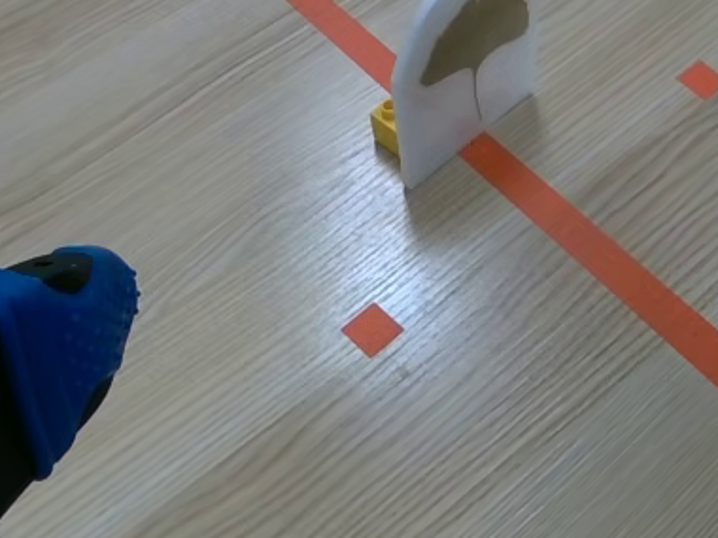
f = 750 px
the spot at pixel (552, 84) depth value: 376 mm
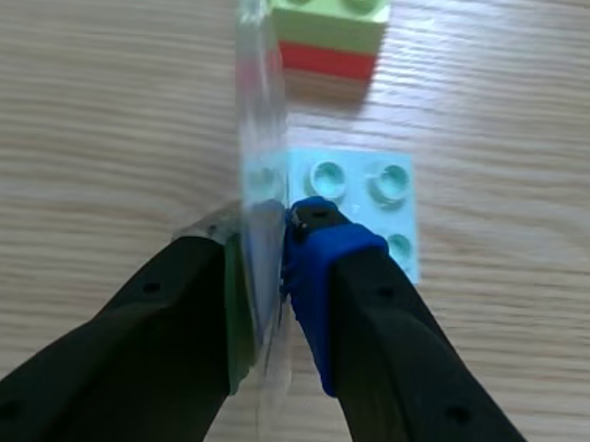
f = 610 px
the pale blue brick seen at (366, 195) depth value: 160 mm
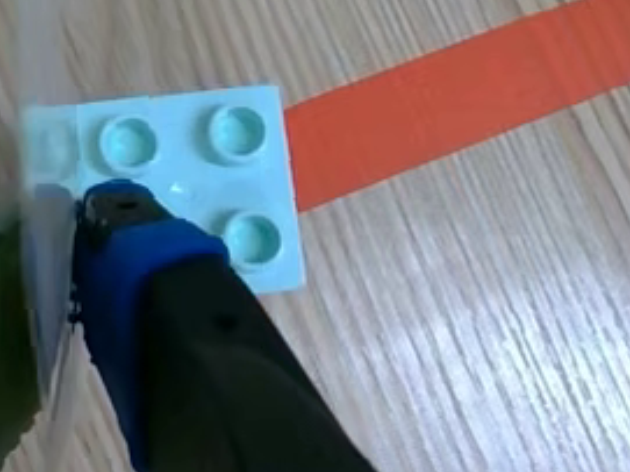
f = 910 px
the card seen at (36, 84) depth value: 167 mm
